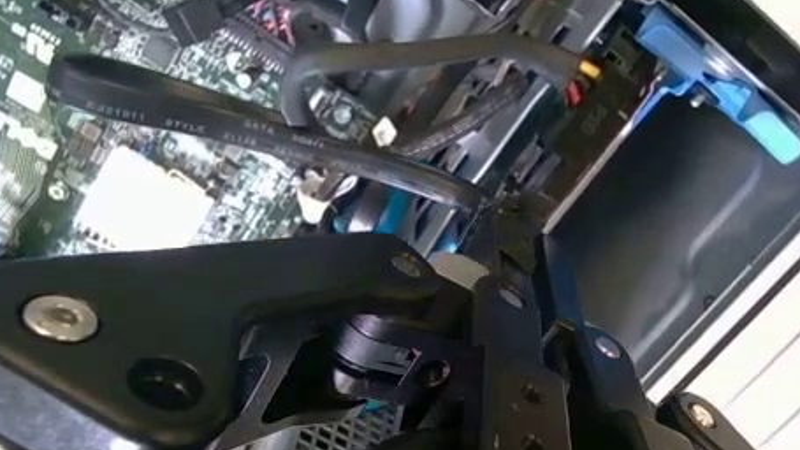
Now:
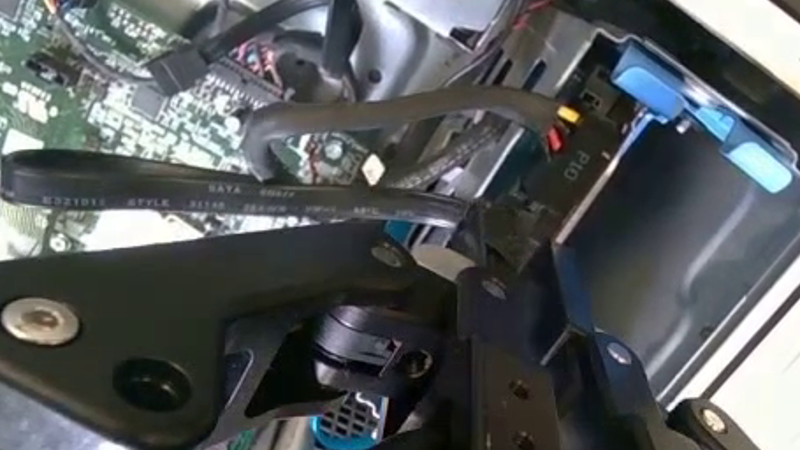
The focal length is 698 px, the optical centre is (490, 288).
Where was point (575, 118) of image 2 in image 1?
[596, 74]
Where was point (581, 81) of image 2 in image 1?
[603, 43]
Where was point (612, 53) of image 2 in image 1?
[637, 16]
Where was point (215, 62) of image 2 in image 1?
[230, 17]
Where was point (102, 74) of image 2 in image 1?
[115, 21]
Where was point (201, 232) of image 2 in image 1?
[203, 189]
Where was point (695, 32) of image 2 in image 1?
[720, 1]
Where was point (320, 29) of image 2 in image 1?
out of view
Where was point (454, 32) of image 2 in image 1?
out of view
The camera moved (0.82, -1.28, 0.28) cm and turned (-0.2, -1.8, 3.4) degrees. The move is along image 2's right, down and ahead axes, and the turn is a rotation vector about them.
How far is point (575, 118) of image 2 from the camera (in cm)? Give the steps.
Same point in image 1: (596, 74)
Lens distortion: small
With the camera's turn undone = (596, 74) rotated by (0.2, 1.8, -3.4) degrees = (606, 64)
Parallax in y = 64 - 118 = -54 px
Pixels from centre = 64 - 288 = -224 px
Depth = (focal length × move down - pixels from centre × move ahead) / parallax = (698 × (-1.28) - (-224) × 0.28) / (-54) = (-893.44 - (-62.72)) / (-54) = -830.72 / (-54) = 15.4 cm
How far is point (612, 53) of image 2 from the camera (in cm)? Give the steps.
Same point in image 1: (637, 16)
Lens distortion: small
With the camera's turn undone = (637, 16) rotated by (0.2, 1.8, -3.4) degrees = (644, 2)
Parallax in y = 2 - 53 = -51 px
Pixels from centre = 2 - 288 = -286 px
Depth = (focal length × move down - pixels from centre × move ahead) / parallax = (698 × (-1.28) - (-286) × 0.28) / (-51) = (-893.44 - (-80.08)) / (-51) = -813.36 / (-51) = 15.9 cm
